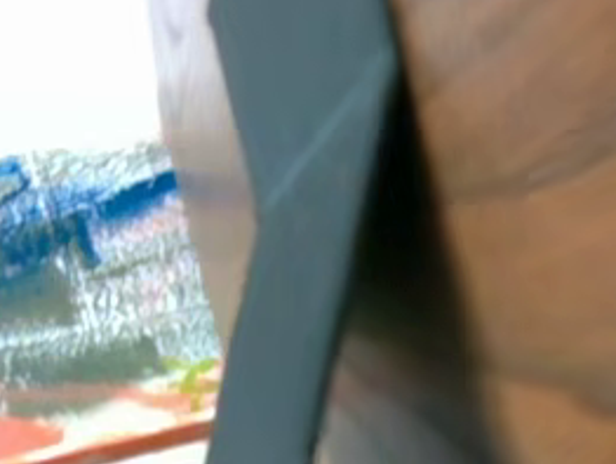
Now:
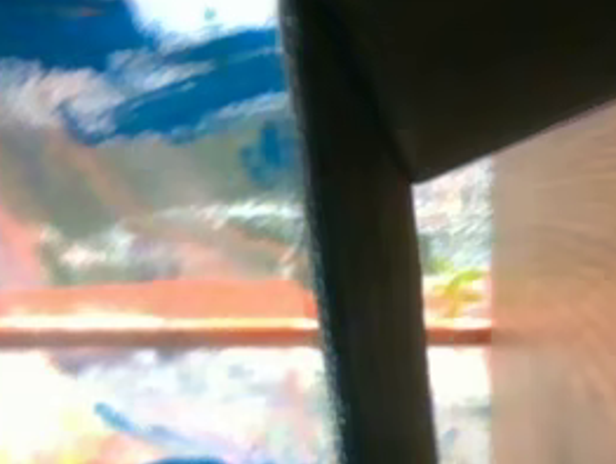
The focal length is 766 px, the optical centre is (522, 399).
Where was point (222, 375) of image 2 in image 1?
out of view
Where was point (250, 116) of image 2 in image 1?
out of view
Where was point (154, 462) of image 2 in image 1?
out of view
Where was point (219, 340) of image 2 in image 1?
out of view
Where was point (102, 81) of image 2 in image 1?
out of view
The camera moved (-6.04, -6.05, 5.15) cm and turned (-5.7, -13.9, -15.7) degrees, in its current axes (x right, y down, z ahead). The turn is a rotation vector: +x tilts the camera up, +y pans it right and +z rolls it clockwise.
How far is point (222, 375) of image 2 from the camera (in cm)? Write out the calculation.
Match in image 1: out of view, so can't triangulate
Depth by eye ≈ 99.5 cm
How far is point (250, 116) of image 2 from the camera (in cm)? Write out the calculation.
Match in image 1: out of view, so can't triangulate
Depth by eye ≈ 92.1 cm
